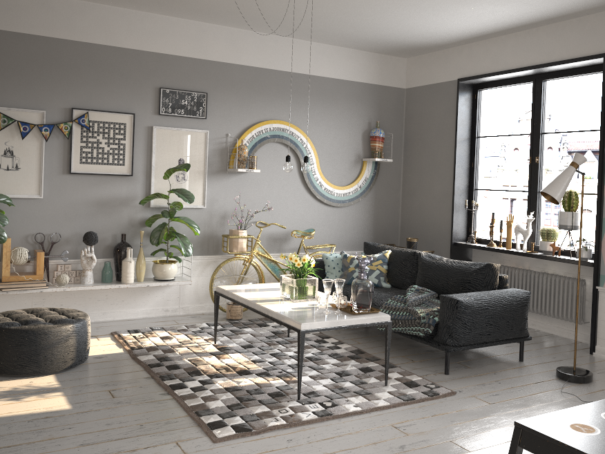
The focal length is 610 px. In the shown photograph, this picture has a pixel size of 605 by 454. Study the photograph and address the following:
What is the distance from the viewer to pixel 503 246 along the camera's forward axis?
6.48 metres

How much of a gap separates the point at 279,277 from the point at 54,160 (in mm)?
2549

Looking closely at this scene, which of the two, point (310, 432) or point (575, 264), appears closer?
point (310, 432)

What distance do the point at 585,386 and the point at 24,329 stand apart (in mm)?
3964

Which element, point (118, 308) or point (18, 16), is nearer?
point (18, 16)

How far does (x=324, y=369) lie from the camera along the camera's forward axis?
462cm

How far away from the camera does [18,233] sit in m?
5.53

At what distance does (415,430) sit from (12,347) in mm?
2699

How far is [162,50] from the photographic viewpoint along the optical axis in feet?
19.7

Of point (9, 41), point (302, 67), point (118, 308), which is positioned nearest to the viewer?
point (9, 41)

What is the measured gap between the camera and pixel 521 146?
145 feet

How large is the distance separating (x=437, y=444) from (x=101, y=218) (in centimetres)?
384

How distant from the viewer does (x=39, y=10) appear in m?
5.44

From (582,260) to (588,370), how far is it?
115cm

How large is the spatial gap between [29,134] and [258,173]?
2.30 m

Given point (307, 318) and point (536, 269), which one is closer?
point (307, 318)

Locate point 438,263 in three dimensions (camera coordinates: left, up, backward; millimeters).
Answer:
(-1223, -328, -5504)

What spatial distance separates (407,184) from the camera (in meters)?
7.55

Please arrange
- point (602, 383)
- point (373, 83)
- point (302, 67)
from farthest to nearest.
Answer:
point (373, 83) > point (302, 67) > point (602, 383)

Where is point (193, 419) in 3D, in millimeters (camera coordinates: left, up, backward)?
(632, -1107, -3620)

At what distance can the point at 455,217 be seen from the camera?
22.4 feet

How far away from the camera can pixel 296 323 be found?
3952mm

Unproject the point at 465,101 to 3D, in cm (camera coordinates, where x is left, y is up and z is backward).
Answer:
(-183, 140, -675)
